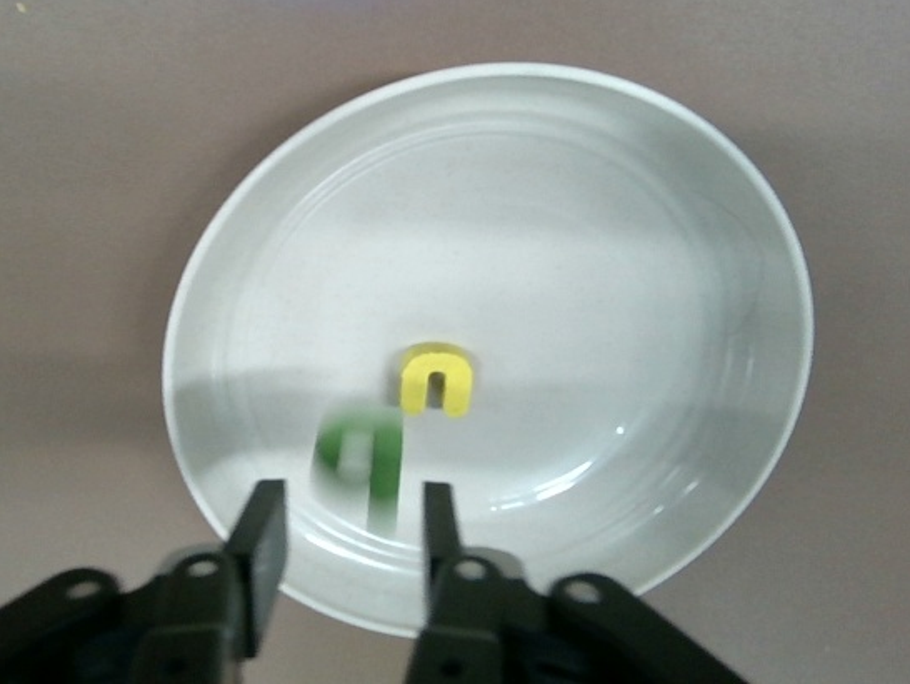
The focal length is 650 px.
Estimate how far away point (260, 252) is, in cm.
18.7
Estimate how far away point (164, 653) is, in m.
0.089
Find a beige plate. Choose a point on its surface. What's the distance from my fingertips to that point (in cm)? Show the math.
Where the fingertips would meet: at (356, 521), depth ≈ 16.4 cm
Beige plate: at (647, 269), depth ≈ 20.7 cm
Ahead = object depth - fingertip depth = 20.7 - 16.4 = 4.3 cm
Right of the fingertips ≈ 9.0 cm
Down from the fingertips ≈ -6.5 cm
Distance = √(ahead² + right² + down²) = √(4.3² + 9.0² + (-6.5)²) = 11.9 cm
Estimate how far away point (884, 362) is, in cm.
22.9
